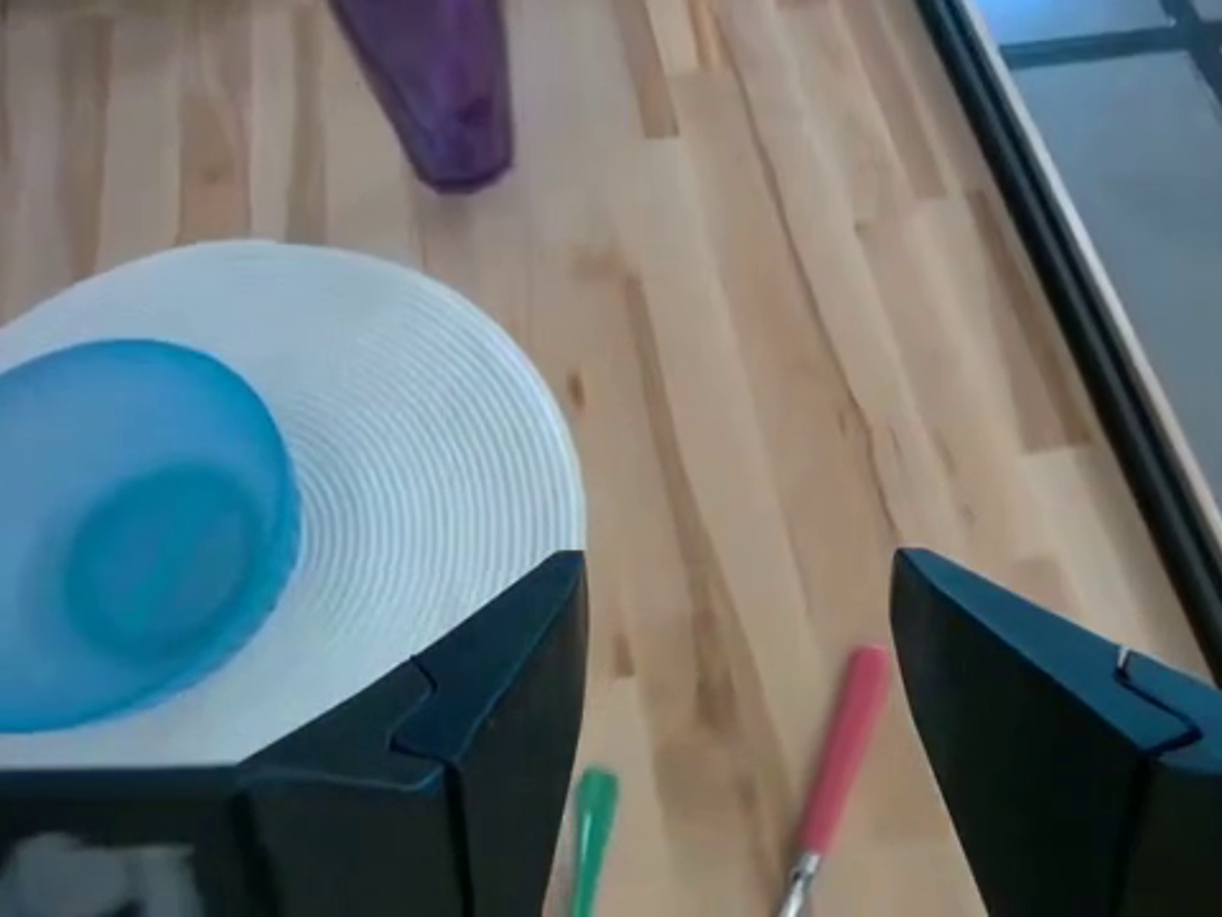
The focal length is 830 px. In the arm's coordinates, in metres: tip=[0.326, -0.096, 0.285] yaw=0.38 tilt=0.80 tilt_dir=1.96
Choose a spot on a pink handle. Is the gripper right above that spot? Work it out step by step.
Pink handle: at (869, 663)
Where the gripper would land: (713, 772)
Offset right in the image: about 0.075 m
Offset up in the image: about 0.049 m
Image right, in the arm's axes = (cos(yaw), sin(yaw)) = (cos(0.38), sin(0.38)) = (0.929, 0.371)
Image up, in the arm's axes = (-sin(yaw), cos(yaw)) = (-0.371, 0.929)
Move = offset right * image right + offset up * image up = 0.075 * (0.929, 0.371) + 0.049 * (-0.371, 0.929) = (0.051, 0.073) m
New position = tip + move = (0.326, -0.096) + (0.051, 0.073) = (0.377, -0.023) m
Distance to move = sqrt(0.051^2 + 0.073^2) = 0.089 m
Lined up (within 0.02 m)? 0.089 >= 0.02, so no
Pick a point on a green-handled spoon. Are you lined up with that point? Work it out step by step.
Green-handled spoon: at (596, 788)
Where the gripper would land: (713, 772)
Offset right in the image: about -0.052 m
Offset up in the image: about -0.007 m
Image right, in the arm's axes = (cos(yaw), sin(yaw)) = (cos(0.38), sin(0.38)) = (0.929, 0.371)
Image up, in the arm's axes = (-sin(yaw), cos(yaw)) = (-0.371, 0.929)
Move = offset right * image right + offset up * image up = -0.052 * (0.929, 0.371) + (-0.007) * (-0.371, 0.929) = (-0.046, -0.026) m
New position = tip + move = (0.326, -0.096) + (-0.046, -0.026) = (0.280, -0.122) m
Distance to move = sqrt((-0.046)^2 + (-0.026)^2) = 0.053 m
Lined up (within 0.02 m)? 0.053 >= 0.02, so no
